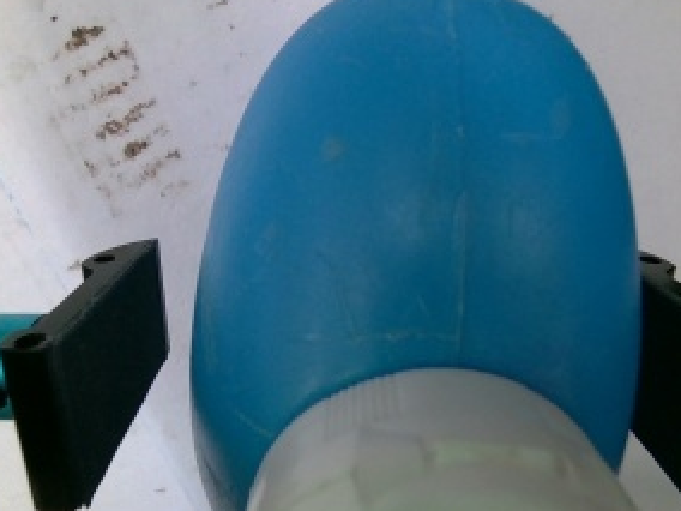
Between the surface at column 569, row 22 and the surface at column 51, row 37, how far is it, in centimeters? Reply in plain English. Answer: Somewhere around 19.8 cm.
From the camera, how far is the surface at column 51, row 37, in centimeters? Reply in plain English. Answer: I'd estimate 19.6 cm.
Camera-to-surface at column 178, row 447 range, in centimeters? Reply in plain English. Answer: Close to 25.6 cm.
how far between the surface at column 51, row 224 and the surface at column 5, row 257
[centimeters] Reply in plain English. Answer: Best guess: 2.8 cm.
Does the surface at column 51, row 224 fall at a range of less than 30 cm from the camera? Answer: yes
What's the range from the camera to the surface at column 569, row 22, in centimeters? Reply in plain English. Answer: The camera is 19.9 cm from the surface at column 569, row 22.
Find the distance between the surface at column 5, row 257 and the camera. [centimeters] Reply in plain English. Answer: About 22.3 cm.
What's the distance from my viewpoint to the surface at column 579, row 46, in centimeters? Reply in plain English. Answer: About 20.2 cm.
